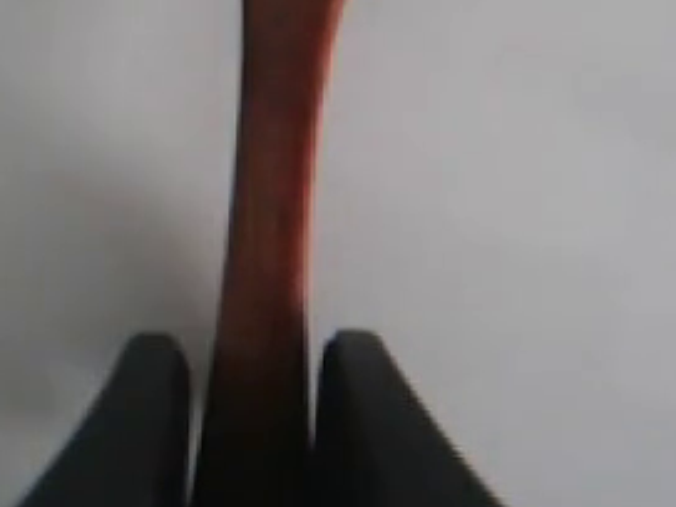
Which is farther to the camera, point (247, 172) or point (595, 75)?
point (595, 75)

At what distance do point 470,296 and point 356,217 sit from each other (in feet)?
0.05

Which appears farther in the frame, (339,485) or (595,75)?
(595,75)

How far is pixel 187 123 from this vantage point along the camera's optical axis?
0.431 feet

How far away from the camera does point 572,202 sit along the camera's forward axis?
0.14 meters

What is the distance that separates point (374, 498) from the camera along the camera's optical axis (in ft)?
0.29

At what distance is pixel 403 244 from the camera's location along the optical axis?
0.14 meters

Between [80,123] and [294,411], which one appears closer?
[294,411]

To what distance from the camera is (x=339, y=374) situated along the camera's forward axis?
0.11 meters

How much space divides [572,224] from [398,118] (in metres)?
0.02

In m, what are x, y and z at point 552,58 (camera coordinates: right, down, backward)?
(0.024, -0.022, -0.135)

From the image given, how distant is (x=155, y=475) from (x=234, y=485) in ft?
0.04

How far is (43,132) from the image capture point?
0.13m

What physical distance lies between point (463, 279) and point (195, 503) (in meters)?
0.04

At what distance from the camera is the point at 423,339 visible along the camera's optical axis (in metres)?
0.14

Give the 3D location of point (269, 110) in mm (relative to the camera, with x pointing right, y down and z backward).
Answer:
(-6, -12, -103)

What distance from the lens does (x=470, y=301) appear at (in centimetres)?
14.0

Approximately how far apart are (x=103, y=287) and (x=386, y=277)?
31mm

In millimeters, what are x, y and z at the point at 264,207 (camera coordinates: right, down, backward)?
(-6, -4, -103)

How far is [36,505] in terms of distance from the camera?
8.6 cm
